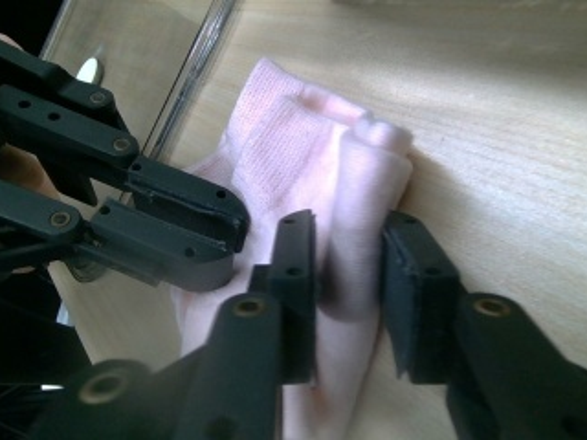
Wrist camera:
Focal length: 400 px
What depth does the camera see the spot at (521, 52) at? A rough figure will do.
Close to 10 centimeters.

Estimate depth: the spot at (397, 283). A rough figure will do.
It's about 8 centimeters away.

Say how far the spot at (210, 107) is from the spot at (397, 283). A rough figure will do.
The distance is about 14 centimeters.

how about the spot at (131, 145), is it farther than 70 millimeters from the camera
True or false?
True.

